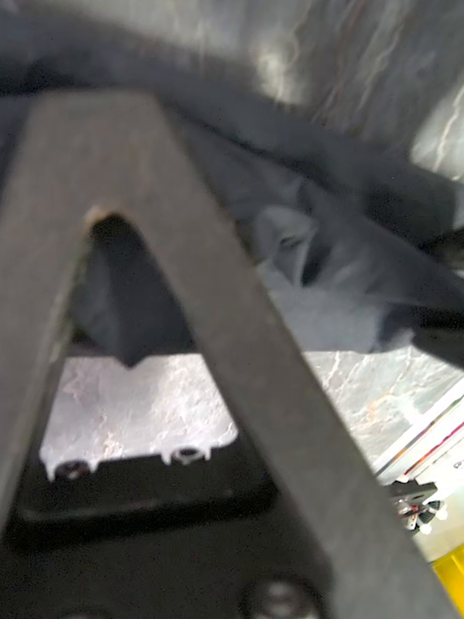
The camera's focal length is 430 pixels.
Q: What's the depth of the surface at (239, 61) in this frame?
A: roughly 7.6 cm
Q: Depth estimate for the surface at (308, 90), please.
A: roughly 8.5 cm
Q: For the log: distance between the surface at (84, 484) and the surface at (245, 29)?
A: roughly 8.2 cm
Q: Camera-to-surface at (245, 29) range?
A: roughly 7.3 cm
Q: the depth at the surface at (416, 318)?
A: roughly 10.3 cm
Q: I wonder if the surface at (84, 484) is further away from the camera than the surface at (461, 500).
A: no
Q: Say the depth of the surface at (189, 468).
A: roughly 7.6 cm
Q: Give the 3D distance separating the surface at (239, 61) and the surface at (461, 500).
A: roughly 46.5 cm
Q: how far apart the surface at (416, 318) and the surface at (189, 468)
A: roughly 6.0 cm
